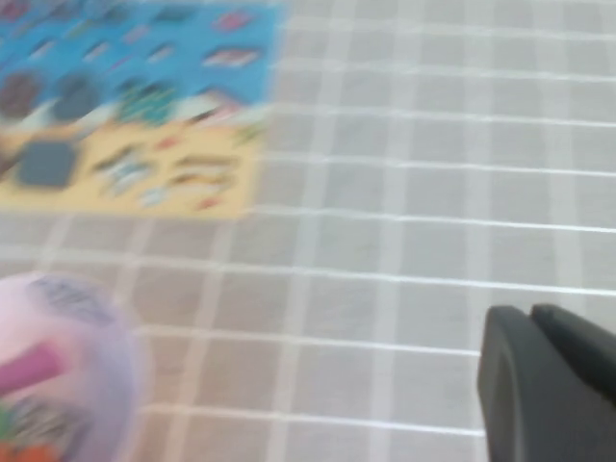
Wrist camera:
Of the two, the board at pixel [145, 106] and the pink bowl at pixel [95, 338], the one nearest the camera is the pink bowl.
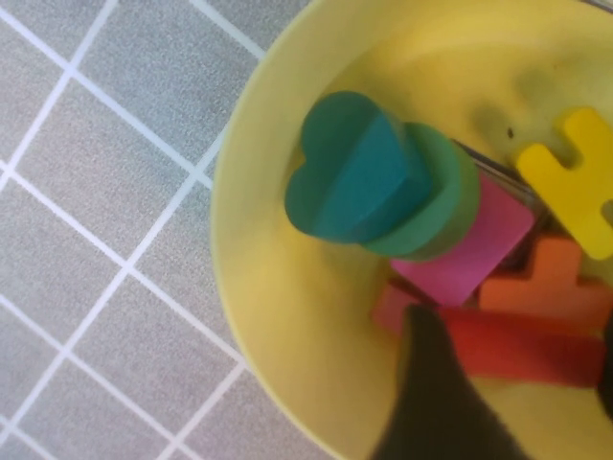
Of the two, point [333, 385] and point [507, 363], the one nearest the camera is point [507, 363].
